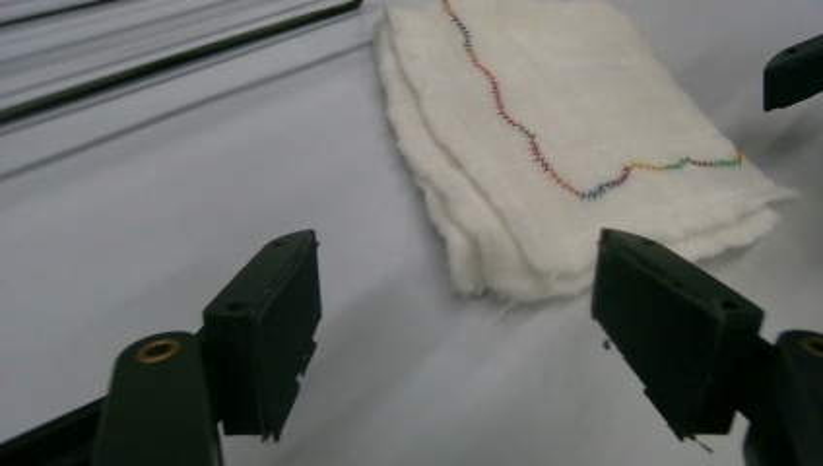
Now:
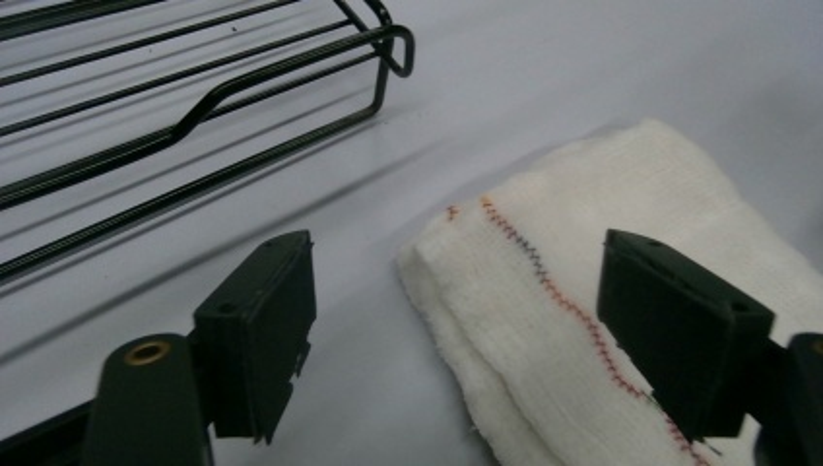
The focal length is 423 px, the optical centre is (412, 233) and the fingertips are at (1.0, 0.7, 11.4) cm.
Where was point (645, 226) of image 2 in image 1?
[568, 57]
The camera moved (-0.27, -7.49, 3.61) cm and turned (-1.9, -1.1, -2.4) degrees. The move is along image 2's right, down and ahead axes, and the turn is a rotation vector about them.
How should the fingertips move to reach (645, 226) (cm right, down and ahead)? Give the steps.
Match in image 1: (568, 57)
Lens distortion: small
Without the rotation = (568, 57) rotated by (1.9, 1.1, 2.4) degrees = (587, 46)
Disparity in y = 46 − 226 = -180 px
Pixels from centre = 46 − 233 = -187 px
Depth = (focal length × move down − pixels from centre × move ahead) / disparity = (423 × (-7.49) − (-187) × 3.61) / (-180) = (-3168.27 − (-675.07)) / (-180) = -2493.2 / (-180) = 13.9 cm
Right of the camera = (x − centre x) × depth / focal length = (645 − 412) × 13.9 / 423 = 7.7 cm
Down from the camera = (y − centre y) × depth / focal length = (226 − 233) × 13.9 / 423 = -0.2 cm
From the fingertips = (right, down, depth) − fingertips = (7.7, -0.2, 13.9) − (1.0, 0.7, 11.4) = (6.7, -0.9, 2.5) cm
Would the fingertips close on that exact spot? no
